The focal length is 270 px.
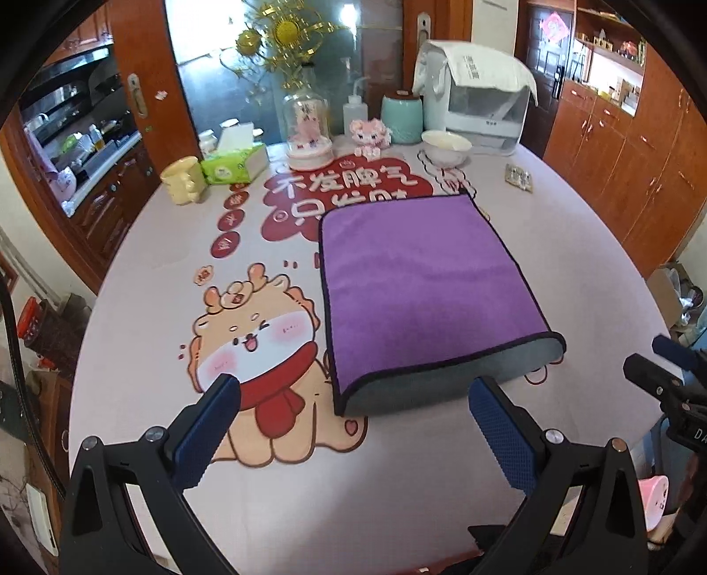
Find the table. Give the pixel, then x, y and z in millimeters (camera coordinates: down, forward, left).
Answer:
(398, 487), at (184, 219, -46)

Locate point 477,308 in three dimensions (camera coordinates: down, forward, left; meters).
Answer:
(0.011, 0.325, -0.161)

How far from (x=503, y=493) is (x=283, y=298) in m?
0.36

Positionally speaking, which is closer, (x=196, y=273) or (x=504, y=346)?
(x=504, y=346)

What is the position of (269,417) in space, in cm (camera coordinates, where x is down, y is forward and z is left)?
(12.6, 26.4, 8.9)

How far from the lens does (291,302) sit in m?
0.35

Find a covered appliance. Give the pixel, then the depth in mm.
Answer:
[477, 97], 457 mm

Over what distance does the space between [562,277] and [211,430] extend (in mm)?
497

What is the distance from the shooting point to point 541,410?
0.25m

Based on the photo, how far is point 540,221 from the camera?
0.43m

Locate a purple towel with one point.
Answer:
[420, 283]

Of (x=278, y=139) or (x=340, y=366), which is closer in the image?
(x=340, y=366)

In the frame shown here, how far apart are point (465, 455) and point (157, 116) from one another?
100.8 centimetres

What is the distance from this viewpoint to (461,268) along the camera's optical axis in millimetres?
364

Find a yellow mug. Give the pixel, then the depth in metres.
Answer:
[181, 179], 0.448 metres

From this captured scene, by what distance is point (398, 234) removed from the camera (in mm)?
404

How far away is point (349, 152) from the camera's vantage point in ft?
1.94

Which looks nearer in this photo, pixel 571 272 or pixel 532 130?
pixel 571 272

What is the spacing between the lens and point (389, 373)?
0.879ft

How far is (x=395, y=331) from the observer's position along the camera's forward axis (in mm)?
313

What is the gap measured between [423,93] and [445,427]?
2.469 feet
